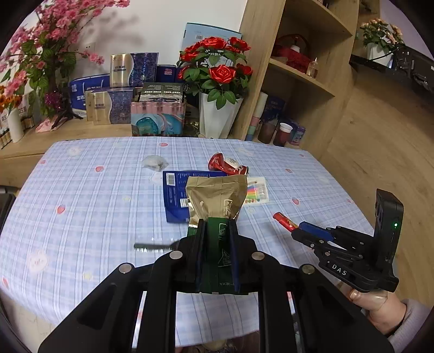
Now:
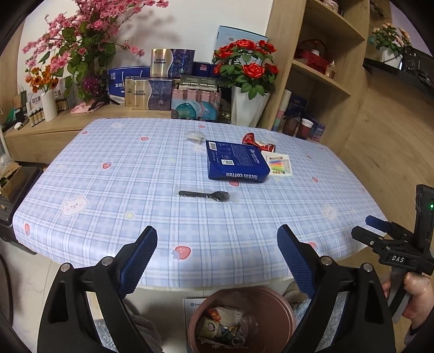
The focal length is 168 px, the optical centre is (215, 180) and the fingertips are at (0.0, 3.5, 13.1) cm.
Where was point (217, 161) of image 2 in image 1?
[174, 203]
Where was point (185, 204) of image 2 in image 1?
[142, 260]
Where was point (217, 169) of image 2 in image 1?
[174, 216]
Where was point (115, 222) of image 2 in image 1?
[75, 284]
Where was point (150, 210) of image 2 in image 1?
[106, 270]
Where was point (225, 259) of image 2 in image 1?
[189, 322]
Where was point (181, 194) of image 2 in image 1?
[136, 248]
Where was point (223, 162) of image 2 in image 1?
[182, 203]
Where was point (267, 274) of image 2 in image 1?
[238, 330]
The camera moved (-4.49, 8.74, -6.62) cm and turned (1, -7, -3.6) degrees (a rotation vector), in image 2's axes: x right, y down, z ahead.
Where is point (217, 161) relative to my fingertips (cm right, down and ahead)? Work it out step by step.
Match in image 1: (174, 203)
Lens distortion: small
With the camera's turn undone = (174, 203) rotated by (-1, 7, 3.6) degrees = (194, 204)
Parallax in y = 204 - 161 = 43 px
Pixels from centre = 204 - 180 = 24 px
Depth = (focal length × move down - pixels from centre × move ahead) / parallax = (168 × 8.74 - 24 × (-6.62)) / 43 = (1468.32 - (-158.88)) / 43 = 1627.2 / 43 = 37.8 cm
Right of the camera ≈ 0.3 cm
Down from the camera ≈ -4.3 cm
Offset = (right, down, depth) - fingertips = (0.3, -4.3, 37.8) - (0.0, 3.5, 13.1) = (0.3, -7.8, 24.7) cm
Between the fingers? no
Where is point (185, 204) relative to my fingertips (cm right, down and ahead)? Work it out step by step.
Match in image 1: (142, 260)
Lens distortion: too large to triangulate
Estimated depth ≈ 31.8 cm
Right of the camera = (x - centre x) × depth / focal length = (185 - 215) × 31.8 / 168 = -5.7 cm
Down from the camera = (y - centre y) × depth / focal length = (204 - 180) × 31.8 / 168 = 4.5 cm
Offset = (right, down, depth) - fingertips = (-5.7, 4.5, 31.8) - (0.0, 3.5, 13.1) = (-5.7, 1.0, 18.7) cm
Between the fingers? no
